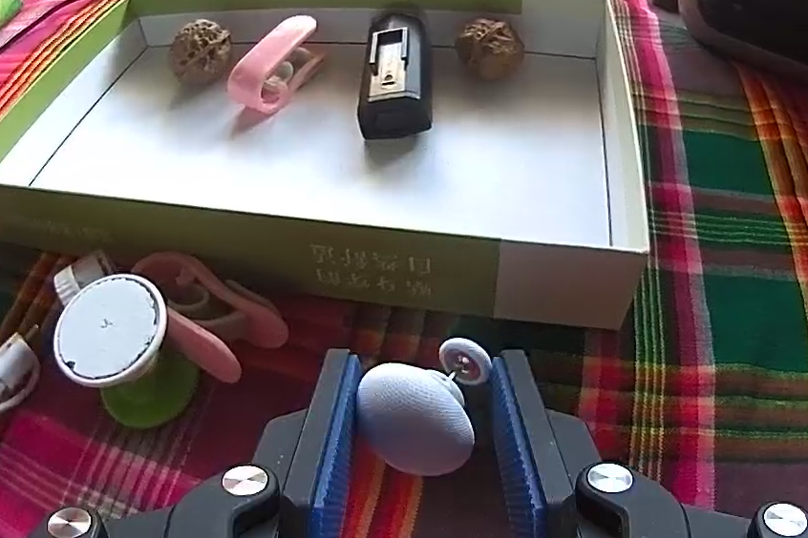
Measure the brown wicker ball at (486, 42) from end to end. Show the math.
Real span ≈ 2.8 cm
Opposite edges: (470, 21), (510, 75)
Span in the image = sqrt((510 - 470)^2 + (75 - 21)^2) = 67 px
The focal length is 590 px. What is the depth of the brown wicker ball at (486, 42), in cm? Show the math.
Depth = focal length * real span / span in the image = 590 * 2.8 / 67 = 24.7 cm
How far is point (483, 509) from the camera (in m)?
0.13
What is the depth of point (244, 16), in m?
0.27
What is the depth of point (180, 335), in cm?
14.8
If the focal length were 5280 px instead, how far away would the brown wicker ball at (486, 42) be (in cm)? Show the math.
Depth = focal length * real span / span in the image = 5280 * 2.8 / 67 = 220.7 cm
